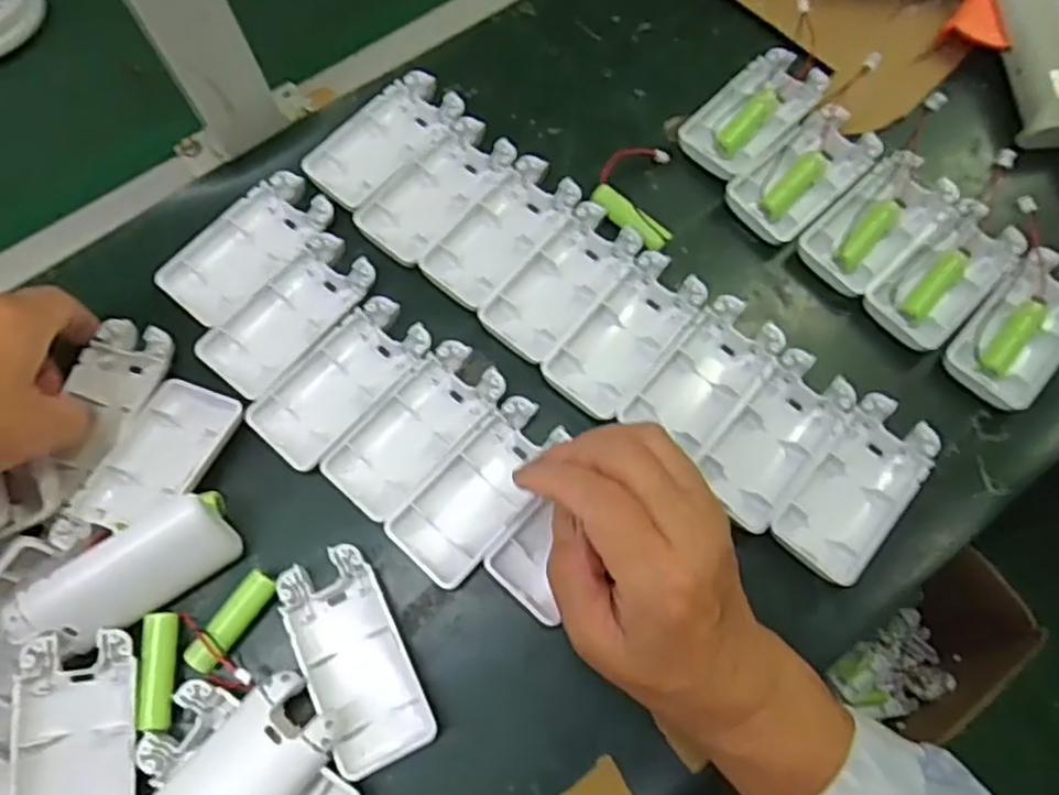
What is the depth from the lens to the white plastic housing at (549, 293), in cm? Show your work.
Edges: (630, 231), (514, 352)
Actual size parallel to the image plane: about 9.1 cm
Size in pixels = sqrt((630 - 514)^2 + (352 - 231)^2) = 168 px
Focal length: about 720 px
Distance = focal length * actual size / size in pixels = 720 * 9.1 / 168 = 39.0 cm
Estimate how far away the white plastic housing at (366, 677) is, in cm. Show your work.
Edges: (295, 564), (377, 771)
Actual size parallel to the image plane: about 10.3 cm
Size in pixels = sqrt((377 - 295)^2 + (771 - 564)^2) = 223 px
Distance = focal length * actual size / size in pixels = 720 * 10.3 / 223 = 33.3 cm
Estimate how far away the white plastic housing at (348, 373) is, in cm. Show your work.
Edges: (264, 441), (398, 306)
Actual size parallel to the image plane: about 9.8 cm
Size in pixels = sqrt((398 - 264)^2 + (441 - 306)^2) = 190 px
Distance = focal length * actual size / size in pixels = 720 * 9.8 / 190 = 37.1 cm
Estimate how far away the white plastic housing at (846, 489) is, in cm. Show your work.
Edges: (923, 422), (817, 575)
Actual size parallel to the image plane: about 9.2 cm
Size in pixels = sqrt((923 - 817)^2 + (575 - 422)^2) = 186 px
Distance = focal length * actual size / size in pixels = 720 * 9.2 / 186 = 35.6 cm
